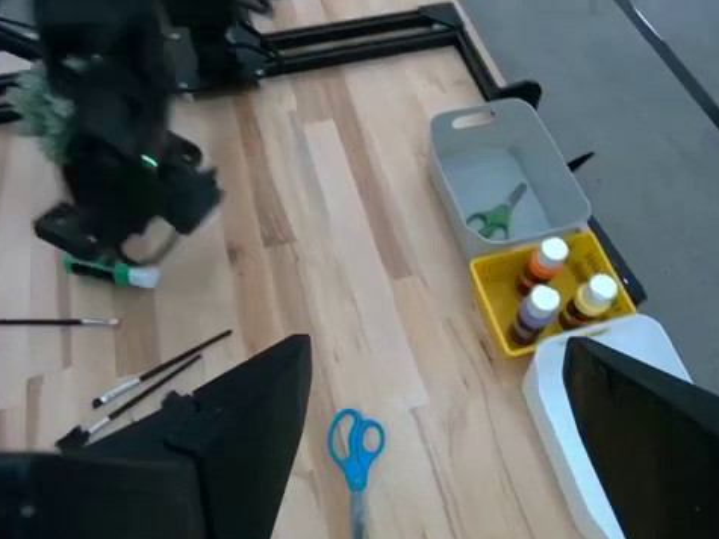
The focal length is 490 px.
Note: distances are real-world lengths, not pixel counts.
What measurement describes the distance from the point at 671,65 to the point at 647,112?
1.118 feet

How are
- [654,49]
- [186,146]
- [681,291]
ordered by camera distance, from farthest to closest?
1. [654,49]
2. [681,291]
3. [186,146]

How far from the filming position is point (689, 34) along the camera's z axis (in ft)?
6.963

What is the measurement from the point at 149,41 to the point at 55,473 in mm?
387

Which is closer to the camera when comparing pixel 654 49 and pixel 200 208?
pixel 200 208

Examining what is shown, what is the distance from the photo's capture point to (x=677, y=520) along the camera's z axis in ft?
0.222

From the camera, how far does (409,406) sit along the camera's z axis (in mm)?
513

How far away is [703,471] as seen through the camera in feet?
0.204

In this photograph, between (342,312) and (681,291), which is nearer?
(342,312)

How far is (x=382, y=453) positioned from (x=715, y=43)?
2.556 m

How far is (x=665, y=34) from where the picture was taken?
2122 millimetres

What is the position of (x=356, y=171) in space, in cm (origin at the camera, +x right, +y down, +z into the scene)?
(-0.3, -13.0, 65.9)

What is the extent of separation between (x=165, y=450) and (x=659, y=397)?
0.230 ft

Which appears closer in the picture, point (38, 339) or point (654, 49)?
point (38, 339)

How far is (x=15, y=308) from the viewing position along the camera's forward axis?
1.867 feet

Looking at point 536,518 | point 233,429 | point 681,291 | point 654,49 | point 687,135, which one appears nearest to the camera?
point 233,429

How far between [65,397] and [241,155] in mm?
353

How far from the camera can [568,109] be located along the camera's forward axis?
189.4 centimetres

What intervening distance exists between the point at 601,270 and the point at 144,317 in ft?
1.695

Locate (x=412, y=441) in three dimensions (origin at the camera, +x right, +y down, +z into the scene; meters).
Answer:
(0.055, 0.175, 0.496)

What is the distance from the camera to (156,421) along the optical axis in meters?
0.068

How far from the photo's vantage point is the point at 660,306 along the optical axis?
1.489m

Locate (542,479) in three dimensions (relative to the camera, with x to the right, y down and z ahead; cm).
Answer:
(18.4, 21.0, 47.6)
